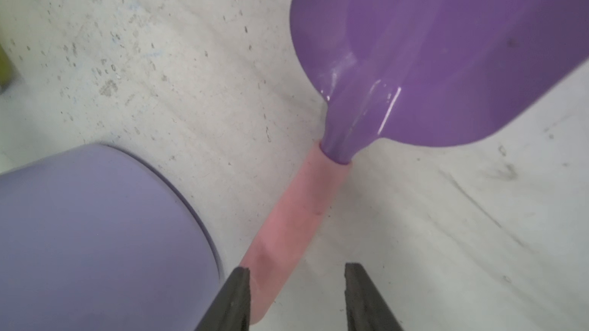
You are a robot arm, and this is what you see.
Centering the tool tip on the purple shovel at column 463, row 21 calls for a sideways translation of five centimetres to the right.
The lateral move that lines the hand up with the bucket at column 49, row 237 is ten centimetres to the left.
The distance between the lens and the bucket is eleven centimetres.
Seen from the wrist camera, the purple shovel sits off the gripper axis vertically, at eight centimetres up.
